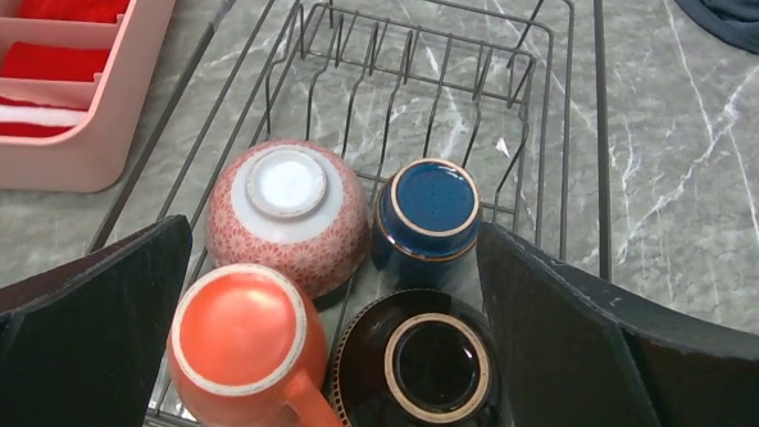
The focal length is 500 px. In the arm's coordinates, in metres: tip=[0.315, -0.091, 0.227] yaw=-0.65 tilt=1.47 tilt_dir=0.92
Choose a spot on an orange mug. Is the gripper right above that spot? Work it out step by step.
Orange mug: pixel (246, 337)
Going straight down, the gripper lands at: (323, 341)
Error right in the picture ≈ -0.033 m
Error up in the picture ≈ -0.009 m
Picture right, in the arm's axes = (cos(yaw), sin(yaw)) = (cos(-0.65), sin(-0.65)) = (0.796, -0.605)
Picture up, in the arm's axes = (-sin(yaw), cos(yaw)) = (0.605, 0.796)
Move = error right × picture right + error up × picture up = -0.033 × (0.796, -0.605) + (-0.009) × (0.605, 0.796) = (-0.032, 0.013) m
Goal = tip + move = (0.315, -0.091) + (-0.032, 0.013) = (0.283, -0.078) m
Distance to move = √((-0.032)² + 0.013²) = 0.035 m
Lined up (within 0.02 m)? 0.035 ≥ 0.02, so no
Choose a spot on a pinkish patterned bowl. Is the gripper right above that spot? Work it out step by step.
Pinkish patterned bowl: pixel (286, 205)
Going straight down, the gripper lands at: (323, 341)
Error right in the picture ≈ -0.026 m
Error up in the picture ≈ 0.081 m
Picture right, in the arm's axes = (cos(yaw), sin(yaw)) = (cos(-0.65), sin(-0.65)) = (0.796, -0.605)
Picture up, in the arm's axes = (-sin(yaw), cos(yaw)) = (0.605, 0.796)
Move = error right × picture right + error up × picture up = -0.026 × (0.796, -0.605) + 0.081 × (0.605, 0.796) = (0.028, 0.080) m
Goal = tip + move = (0.315, -0.091) + (0.028, 0.080) = (0.343, -0.011) m
Distance to move = √(0.028² + 0.080²) = 0.085 m
Lined up (within 0.02 m)? 0.085 ≥ 0.02, so no
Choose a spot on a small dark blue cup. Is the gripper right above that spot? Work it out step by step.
Small dark blue cup: pixel (426, 213)
Going straight down, the gripper lands at: (323, 341)
Error right in the picture ≈ 0.052 m
Error up in the picture ≈ 0.067 m
Picture right, in the arm's axes = (cos(yaw), sin(yaw)) = (cos(-0.65), sin(-0.65)) = (0.796, -0.605)
Picture up, in the arm's axes = (-sin(yaw), cos(yaw)) = (0.605, 0.796)
Move = error right × picture right + error up × picture up = 0.052 × (0.796, -0.605) + 0.067 × (0.605, 0.796) = (0.082, 0.022) m
Goal = tip + move = (0.315, -0.091) + (0.082, 0.022) = (0.397, -0.069) m
Distance to move = √(0.082² + 0.022²) = 0.085 m
Lined up (within 0.02 m)? 0.085 ≥ 0.02, so no
